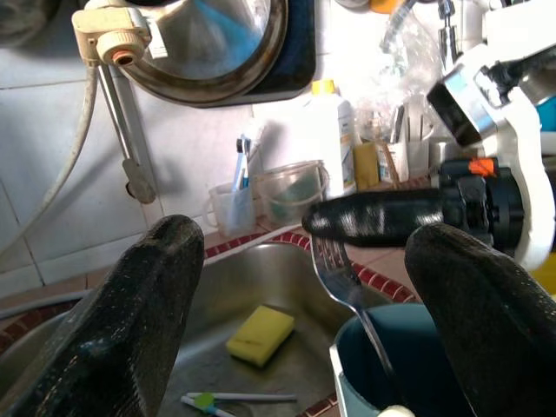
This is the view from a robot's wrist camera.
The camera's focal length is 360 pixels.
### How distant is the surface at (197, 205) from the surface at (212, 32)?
About 27 centimetres.

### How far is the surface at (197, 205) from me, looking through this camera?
About 60 centimetres.

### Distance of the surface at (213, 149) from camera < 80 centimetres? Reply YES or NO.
YES.

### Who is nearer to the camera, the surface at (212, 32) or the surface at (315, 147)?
The surface at (212, 32).

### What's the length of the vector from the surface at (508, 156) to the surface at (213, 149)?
About 49 centimetres.

